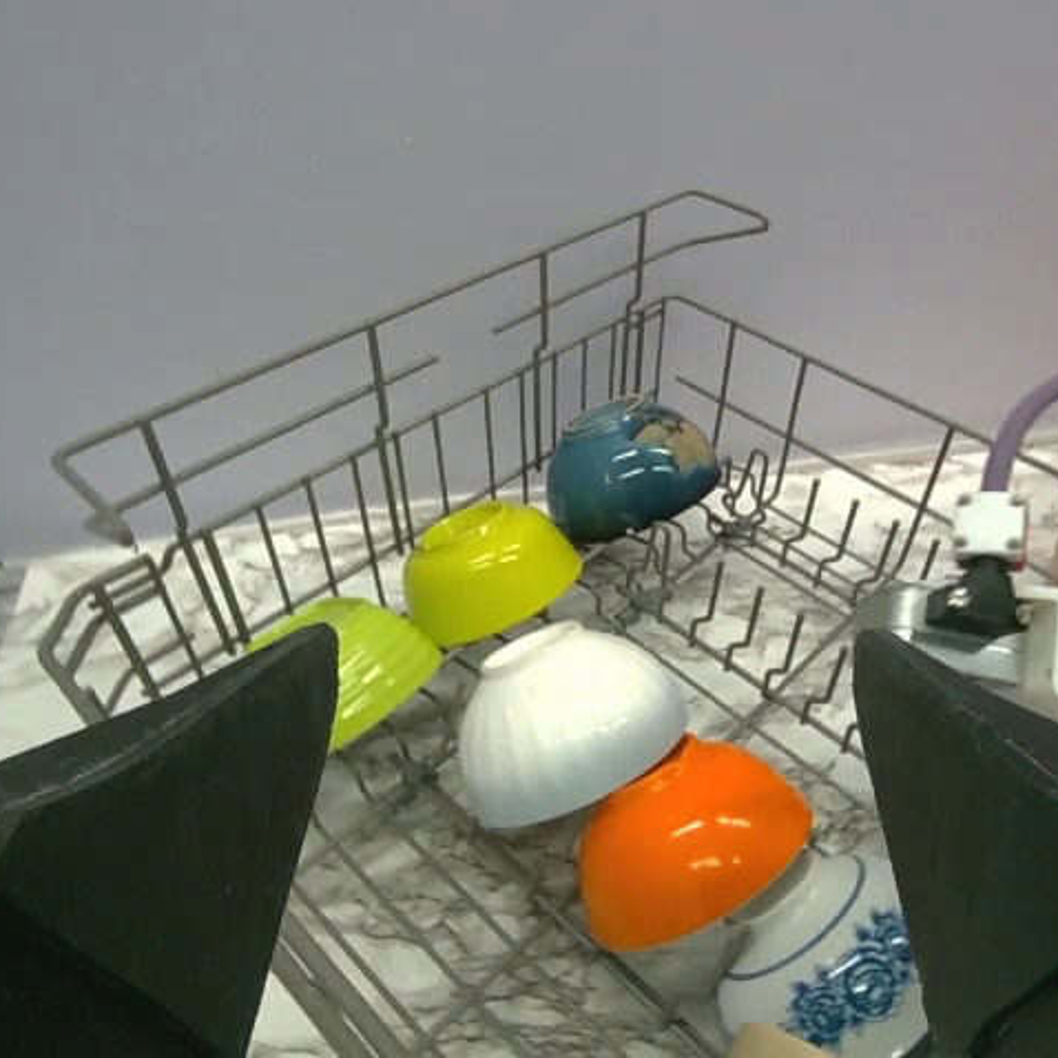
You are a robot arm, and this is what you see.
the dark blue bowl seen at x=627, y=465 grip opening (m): 0.11
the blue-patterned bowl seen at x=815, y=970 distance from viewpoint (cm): 32
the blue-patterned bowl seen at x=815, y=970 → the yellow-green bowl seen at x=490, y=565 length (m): 0.27
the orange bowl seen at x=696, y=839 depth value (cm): 36
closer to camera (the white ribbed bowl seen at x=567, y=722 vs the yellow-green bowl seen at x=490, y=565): white ribbed bowl
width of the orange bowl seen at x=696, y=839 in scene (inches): 3
